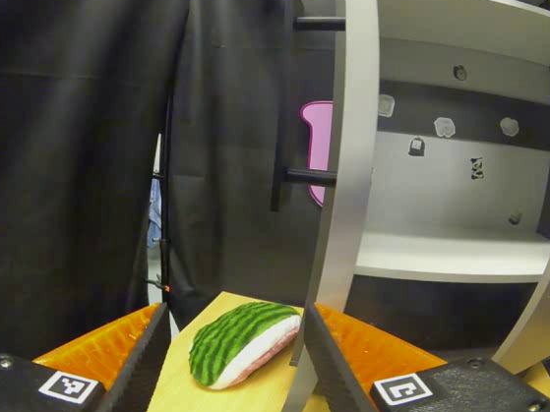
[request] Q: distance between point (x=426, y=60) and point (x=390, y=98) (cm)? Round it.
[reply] about 13 cm
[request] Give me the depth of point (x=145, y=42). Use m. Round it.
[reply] about 0.53 m
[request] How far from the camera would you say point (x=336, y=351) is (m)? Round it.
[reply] about 0.10 m
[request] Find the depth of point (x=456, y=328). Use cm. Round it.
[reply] about 48 cm
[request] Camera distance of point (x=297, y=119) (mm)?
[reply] about 672 mm
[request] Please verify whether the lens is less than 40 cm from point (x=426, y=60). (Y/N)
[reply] N
